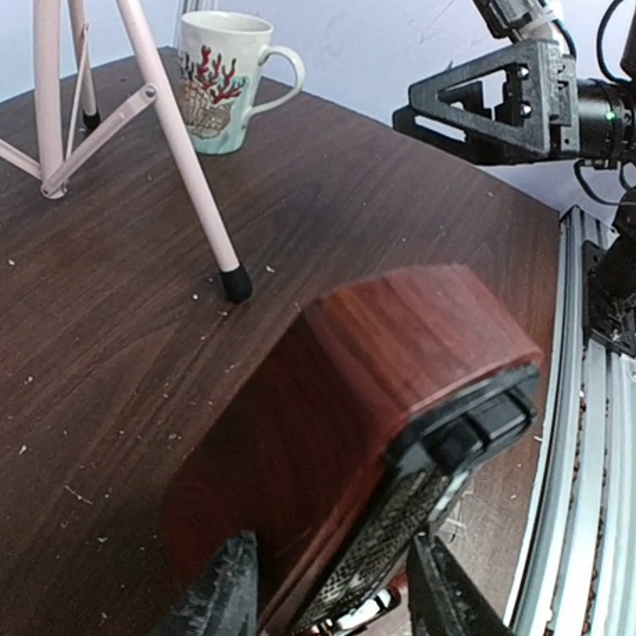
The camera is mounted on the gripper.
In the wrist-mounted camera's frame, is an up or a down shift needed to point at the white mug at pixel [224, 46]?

up

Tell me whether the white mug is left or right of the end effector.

left

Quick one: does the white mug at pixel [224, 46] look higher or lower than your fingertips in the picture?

higher

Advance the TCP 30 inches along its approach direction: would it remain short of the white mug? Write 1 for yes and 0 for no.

0

